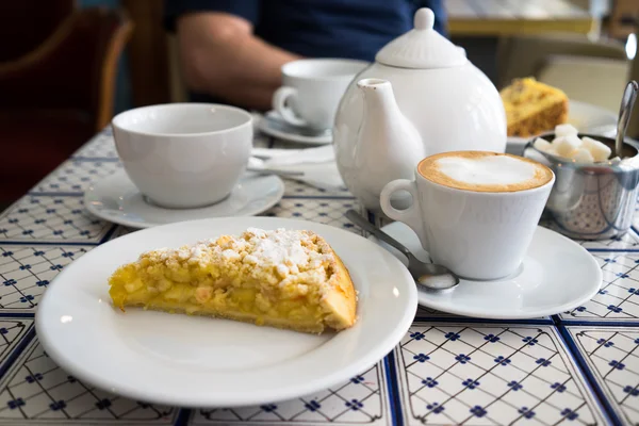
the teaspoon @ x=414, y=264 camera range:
599mm
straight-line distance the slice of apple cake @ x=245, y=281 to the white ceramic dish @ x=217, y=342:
42mm
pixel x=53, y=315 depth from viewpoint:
521mm
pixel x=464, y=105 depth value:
665mm
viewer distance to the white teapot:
659mm
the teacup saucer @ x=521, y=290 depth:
586mm
